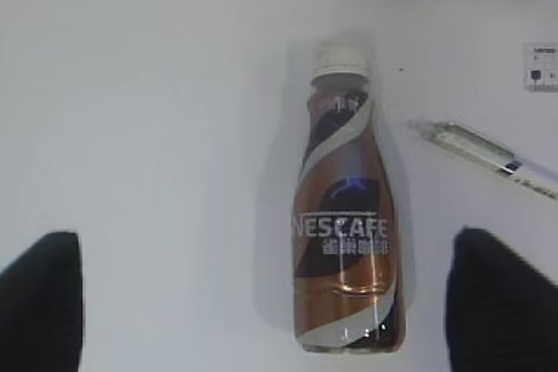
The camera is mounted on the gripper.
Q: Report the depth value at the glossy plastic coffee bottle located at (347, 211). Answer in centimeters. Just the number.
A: 37.3
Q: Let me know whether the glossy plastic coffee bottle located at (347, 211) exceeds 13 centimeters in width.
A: no
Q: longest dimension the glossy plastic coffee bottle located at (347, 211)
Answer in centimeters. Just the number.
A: 14.6
